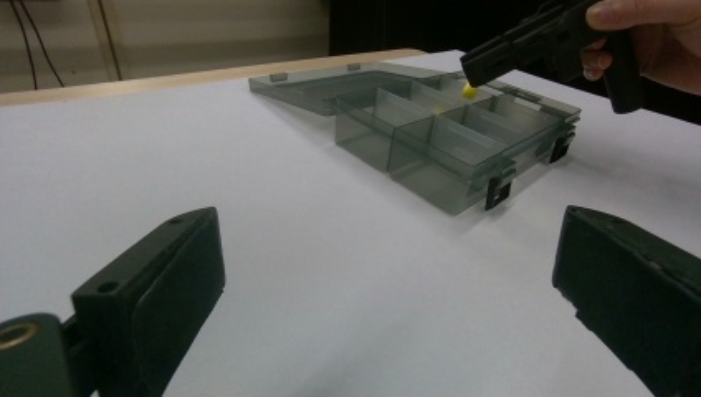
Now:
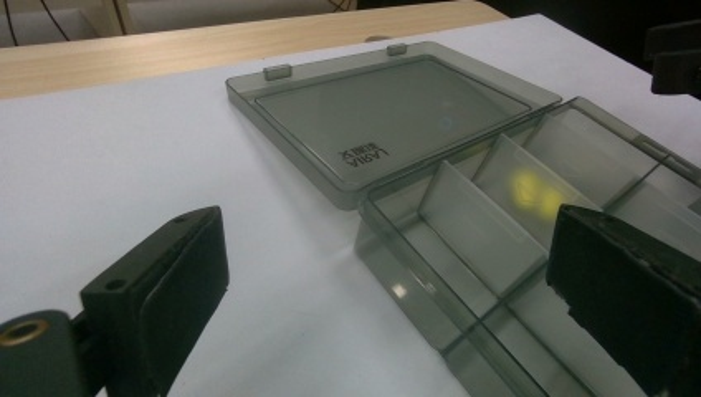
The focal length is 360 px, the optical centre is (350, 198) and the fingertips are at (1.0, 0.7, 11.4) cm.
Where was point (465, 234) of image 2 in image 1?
[397, 122]
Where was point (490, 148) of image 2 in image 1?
[408, 88]
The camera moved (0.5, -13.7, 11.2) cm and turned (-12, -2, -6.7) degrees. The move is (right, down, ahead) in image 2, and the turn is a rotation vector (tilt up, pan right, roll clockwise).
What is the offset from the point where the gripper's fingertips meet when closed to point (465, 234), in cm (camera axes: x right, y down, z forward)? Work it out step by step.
Same point in image 1: (397, 122)
Lens distortion: small
Without the rotation = (397, 122) rotated by (12, 2, 6.7) degrees = (427, 45)
Parallax in y = 45 - 234 = -189 px
Pixels from centre = 45 - 198 = -153 px
Depth = (focal length * move down - pixels from centre * move ahead) / parallax = (360 * (-13.7) - (-153) * 11.2) / (-189) = (-4932 - (-1713.6)) / (-189) = -3218.4 / (-189) = 17.0 cm
Right of the camera = (x - centre x) * depth / focal length = (465 - 350) * 17.0 / 360 = 5.4 cm
Down from the camera = (y - centre y) * depth / focal length = (234 - 198) * 17.0 / 360 = 1.7 cm
Offset = (right, down, depth) - fingertips = (5.4, 1.7, 17.0) - (1.0, 0.7, 11.4) = (4.4, 1.0, 5.6) cm
Between the fingers? no
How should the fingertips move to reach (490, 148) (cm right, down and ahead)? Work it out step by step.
Same point in image 1: (408, 88)
Lens distortion: small
Without the rotation = (408, 88) rotated by (12, 2, 6.7) degrees = (445, 7)
Parallax in y = 7 - 148 = -141 px
Pixels from centre = 7 - 198 = -191 px
Depth = (focal length * move down - pixels from centre * move ahead) / parallax = (360 * (-13.7) - (-191) * 11.2) / (-141) = (-4932 - (-2139.2)) / (-141) = -2792.8 / (-141) = 19.8 cm
Right of the camera = (x - centre x) * depth / focal length = (490 - 350) * 19.8 / 360 = 7.7 cm
Down from the camera = (y - centre y) * depth / focal length = (148 - 198) * 19.8 / 360 = -2.8 cm
Offset = (right, down, depth) - fingertips = (7.7, -2.8, 19.8) - (1.0, 0.7, 11.4) = (6.7, -3.5, 8.4) cm
Between the fingers? no
